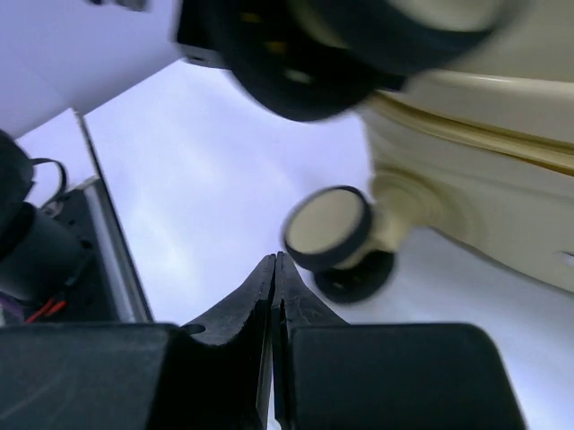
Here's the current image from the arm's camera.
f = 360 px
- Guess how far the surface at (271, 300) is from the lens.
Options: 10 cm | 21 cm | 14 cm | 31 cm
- 10 cm
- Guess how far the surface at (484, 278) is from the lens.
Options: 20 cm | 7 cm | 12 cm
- 20 cm
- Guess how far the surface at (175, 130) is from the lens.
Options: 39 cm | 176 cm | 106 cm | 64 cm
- 39 cm
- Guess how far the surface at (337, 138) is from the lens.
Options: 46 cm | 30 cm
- 30 cm
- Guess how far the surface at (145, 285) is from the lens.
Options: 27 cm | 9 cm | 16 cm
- 27 cm
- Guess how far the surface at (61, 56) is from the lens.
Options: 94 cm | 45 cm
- 45 cm
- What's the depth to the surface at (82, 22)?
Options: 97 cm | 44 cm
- 44 cm
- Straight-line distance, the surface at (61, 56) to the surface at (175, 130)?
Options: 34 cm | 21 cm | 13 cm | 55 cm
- 21 cm
